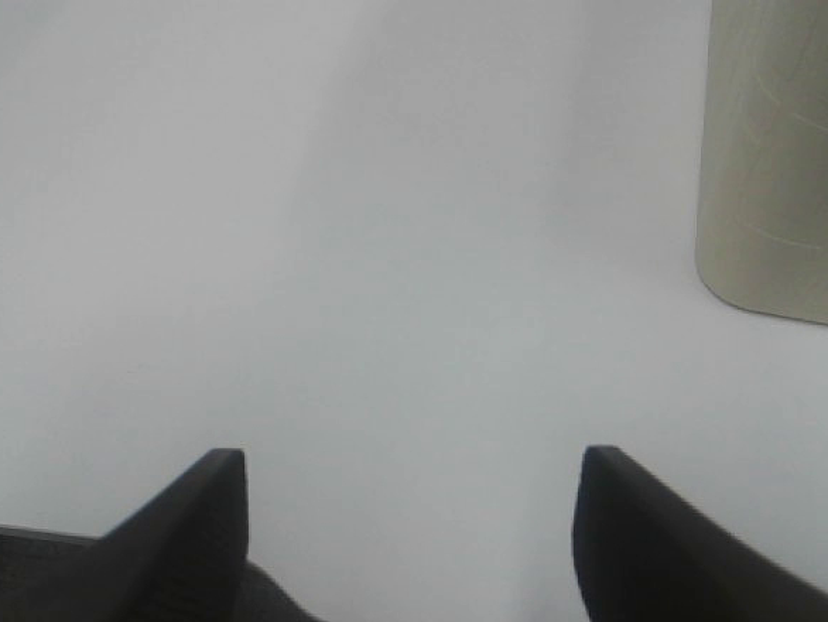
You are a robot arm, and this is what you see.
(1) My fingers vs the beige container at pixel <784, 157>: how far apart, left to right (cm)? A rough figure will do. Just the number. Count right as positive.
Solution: 15
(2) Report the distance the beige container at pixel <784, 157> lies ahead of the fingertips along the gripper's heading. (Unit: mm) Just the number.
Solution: 185
